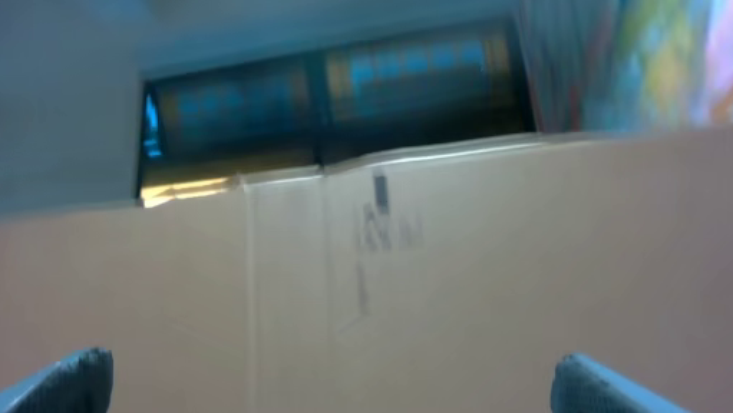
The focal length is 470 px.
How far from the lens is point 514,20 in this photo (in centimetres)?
276.6

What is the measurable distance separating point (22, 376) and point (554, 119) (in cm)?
212.9

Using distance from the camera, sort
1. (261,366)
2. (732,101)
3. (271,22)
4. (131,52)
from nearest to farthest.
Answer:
(261,366), (732,101), (271,22), (131,52)

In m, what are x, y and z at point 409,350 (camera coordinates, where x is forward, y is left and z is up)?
(0.714, -0.064, -0.219)

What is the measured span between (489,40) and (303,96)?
3.841 ft

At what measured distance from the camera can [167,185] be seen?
300.3cm

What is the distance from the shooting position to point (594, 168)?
735mm

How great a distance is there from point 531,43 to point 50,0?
279.9 centimetres

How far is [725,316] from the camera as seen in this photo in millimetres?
654

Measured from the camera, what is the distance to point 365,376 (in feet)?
2.346

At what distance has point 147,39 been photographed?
2958 mm

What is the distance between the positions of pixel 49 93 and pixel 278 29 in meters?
1.786

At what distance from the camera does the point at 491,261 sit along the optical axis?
0.725 metres

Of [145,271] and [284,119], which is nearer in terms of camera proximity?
[145,271]

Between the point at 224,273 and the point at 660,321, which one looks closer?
the point at 660,321

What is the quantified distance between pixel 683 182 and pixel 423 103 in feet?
7.125

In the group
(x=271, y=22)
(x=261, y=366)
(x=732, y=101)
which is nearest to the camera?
(x=261, y=366)

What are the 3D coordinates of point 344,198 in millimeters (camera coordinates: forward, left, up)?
(796, 38, 14)

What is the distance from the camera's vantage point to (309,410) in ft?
2.352

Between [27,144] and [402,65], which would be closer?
[402,65]

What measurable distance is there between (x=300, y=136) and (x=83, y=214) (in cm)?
205.3

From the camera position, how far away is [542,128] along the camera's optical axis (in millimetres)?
2365

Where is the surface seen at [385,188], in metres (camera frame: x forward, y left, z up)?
(0.787, -0.030, 0.030)
